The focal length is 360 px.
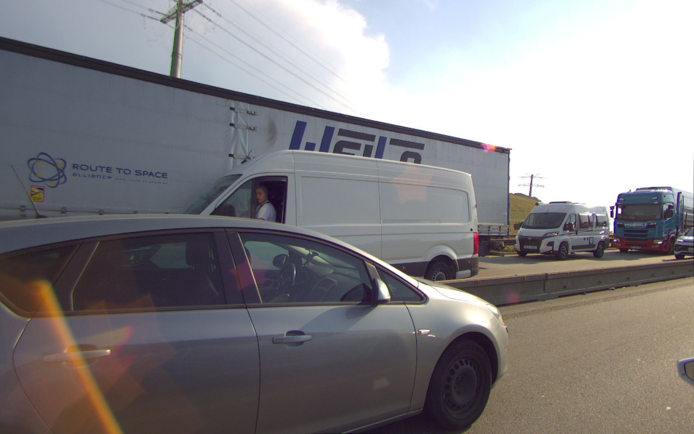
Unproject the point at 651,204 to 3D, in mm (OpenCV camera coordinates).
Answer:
(18413, -882, 21717)

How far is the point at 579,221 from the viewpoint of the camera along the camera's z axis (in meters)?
16.6

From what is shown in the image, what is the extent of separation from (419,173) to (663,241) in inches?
838

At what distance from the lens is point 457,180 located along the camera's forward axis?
736cm

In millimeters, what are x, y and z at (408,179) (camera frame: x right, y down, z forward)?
(1114, -726, 6675)

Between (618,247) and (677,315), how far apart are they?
19.4 meters

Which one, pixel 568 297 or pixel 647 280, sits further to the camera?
pixel 647 280

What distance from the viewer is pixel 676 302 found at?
6872mm

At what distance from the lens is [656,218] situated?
65.3 ft

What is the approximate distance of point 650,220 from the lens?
2013 cm

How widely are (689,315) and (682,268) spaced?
24.0 feet

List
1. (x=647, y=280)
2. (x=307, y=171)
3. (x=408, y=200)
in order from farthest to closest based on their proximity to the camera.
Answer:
1. (x=647, y=280)
2. (x=408, y=200)
3. (x=307, y=171)

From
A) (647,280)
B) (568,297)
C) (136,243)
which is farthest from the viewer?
(647,280)

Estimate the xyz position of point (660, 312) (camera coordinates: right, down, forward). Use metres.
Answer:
(5.20, 1.49, 5.95)

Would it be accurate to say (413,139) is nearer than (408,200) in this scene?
No

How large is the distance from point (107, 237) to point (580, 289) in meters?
8.88

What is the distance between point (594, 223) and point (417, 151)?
41.1ft

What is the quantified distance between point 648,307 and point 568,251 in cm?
1338

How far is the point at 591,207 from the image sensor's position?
17.3 meters

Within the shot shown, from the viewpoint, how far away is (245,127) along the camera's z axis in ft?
24.8

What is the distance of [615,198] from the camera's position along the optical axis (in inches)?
853

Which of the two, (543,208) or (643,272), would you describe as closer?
(643,272)

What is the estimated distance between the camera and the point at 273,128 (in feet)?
26.0
